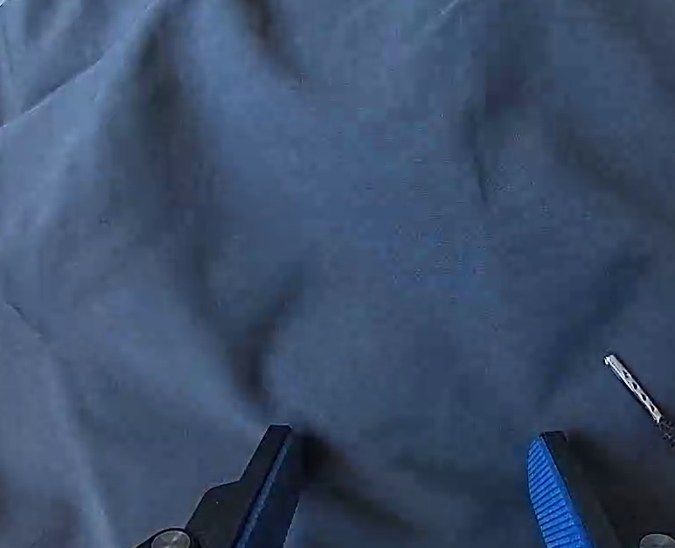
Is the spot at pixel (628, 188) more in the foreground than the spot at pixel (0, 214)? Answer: yes
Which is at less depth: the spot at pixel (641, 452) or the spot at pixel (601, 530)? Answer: the spot at pixel (601, 530)
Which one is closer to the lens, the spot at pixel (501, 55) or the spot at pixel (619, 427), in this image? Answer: the spot at pixel (619, 427)
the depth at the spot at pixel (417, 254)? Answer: 5.6in
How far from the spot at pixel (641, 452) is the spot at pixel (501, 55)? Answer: 4.8in
